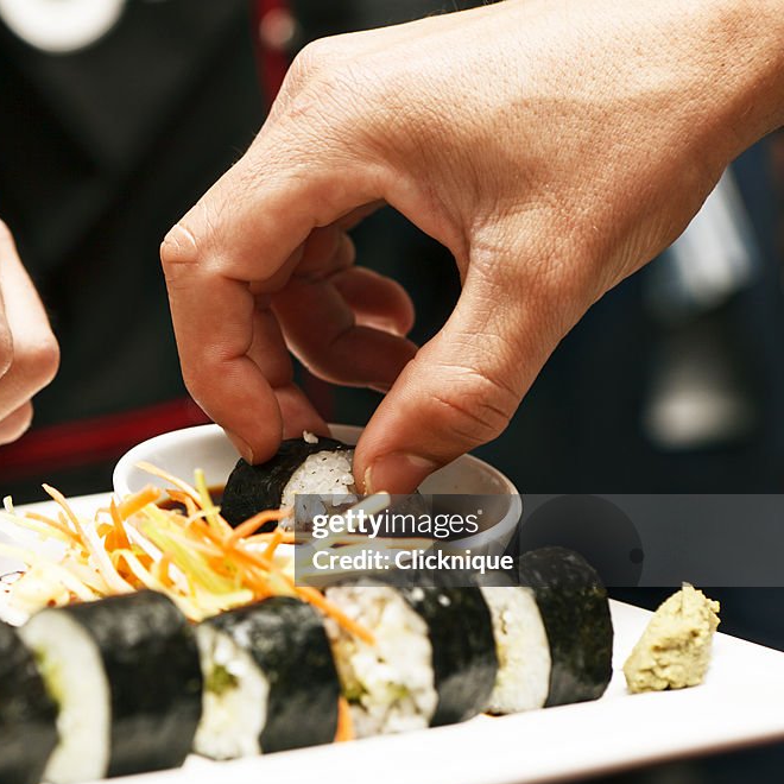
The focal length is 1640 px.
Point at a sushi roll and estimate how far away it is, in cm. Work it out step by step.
Pixel: (118, 683)
Opposite edges: (111, 599), (127, 773)
Size in the image = √((127 - 111)² + (773 - 599)²) = 175 px
Real size ≈ 3.3 cm
Distance from the camera = focal length × real size / size in the image = 1640 × 3.3 / 175 = 30.9 cm
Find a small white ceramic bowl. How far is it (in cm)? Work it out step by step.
Pixel: (226, 457)
Opposite edges: (127, 454), (522, 501)
Size in the image = √((522 - 127)² + (501 - 454)²) = 398 px
Real size ≈ 10.1 cm
Distance from the camera = focal length × real size / size in the image = 1640 × 10.1 / 398 = 41.6 cm
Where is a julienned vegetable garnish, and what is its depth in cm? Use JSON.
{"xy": [143, 550], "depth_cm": 38.1}
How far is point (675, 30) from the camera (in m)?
0.357
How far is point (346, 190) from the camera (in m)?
0.371
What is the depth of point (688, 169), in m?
0.357
